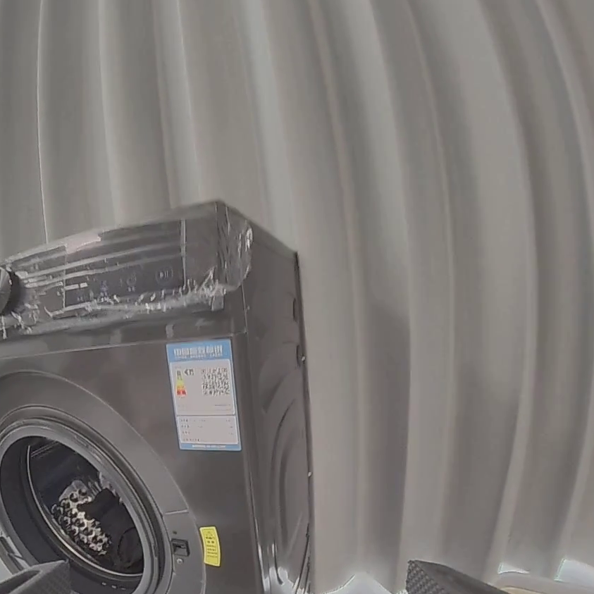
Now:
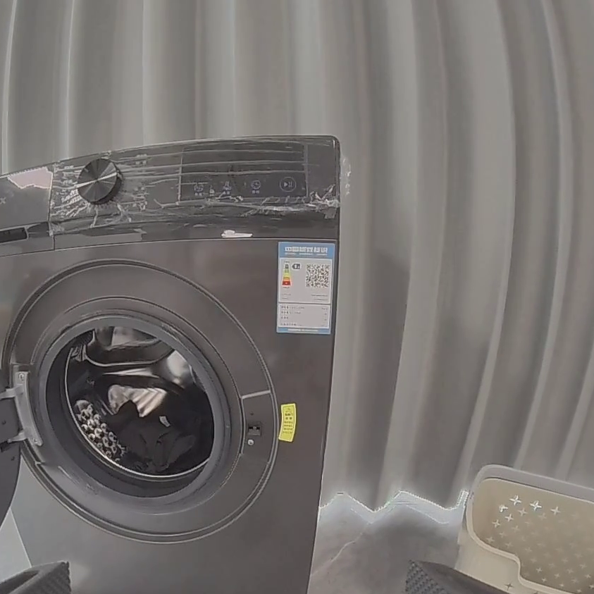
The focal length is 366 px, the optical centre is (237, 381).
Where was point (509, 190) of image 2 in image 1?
[522, 208]
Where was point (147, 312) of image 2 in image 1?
[65, 422]
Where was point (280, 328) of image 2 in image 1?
[183, 444]
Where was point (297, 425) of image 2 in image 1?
[221, 549]
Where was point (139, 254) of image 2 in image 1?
[44, 365]
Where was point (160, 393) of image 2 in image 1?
hidden
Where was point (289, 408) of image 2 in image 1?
[208, 531]
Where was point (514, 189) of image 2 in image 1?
[529, 206]
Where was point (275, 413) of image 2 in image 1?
[197, 535]
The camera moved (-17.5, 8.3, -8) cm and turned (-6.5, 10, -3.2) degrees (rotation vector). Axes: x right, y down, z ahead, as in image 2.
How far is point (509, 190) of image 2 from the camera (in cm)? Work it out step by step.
Match in image 1: (522, 208)
Lens distortion: too large to triangulate
Depth by eye ≈ 67.2 cm
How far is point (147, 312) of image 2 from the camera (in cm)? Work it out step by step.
Match in image 1: (65, 422)
Lens distortion: too large to triangulate
Depth by eye ≈ 47.4 cm
